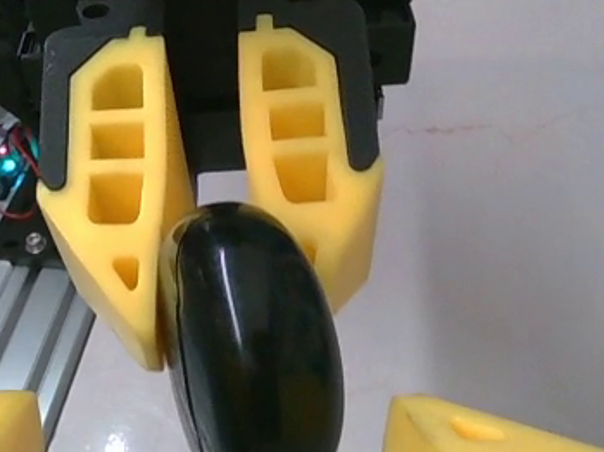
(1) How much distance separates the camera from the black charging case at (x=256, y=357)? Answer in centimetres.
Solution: It's about 9.3 cm away.
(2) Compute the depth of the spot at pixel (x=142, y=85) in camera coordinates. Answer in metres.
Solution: About 0.137 m from the camera.
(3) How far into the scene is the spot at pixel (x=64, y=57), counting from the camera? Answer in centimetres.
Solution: Around 13.5 cm.
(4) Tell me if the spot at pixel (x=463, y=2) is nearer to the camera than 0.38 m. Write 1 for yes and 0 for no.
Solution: 0
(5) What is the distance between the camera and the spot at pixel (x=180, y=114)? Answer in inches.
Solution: Approximately 6.9 in.
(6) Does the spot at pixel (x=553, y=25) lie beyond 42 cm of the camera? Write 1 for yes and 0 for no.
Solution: 1
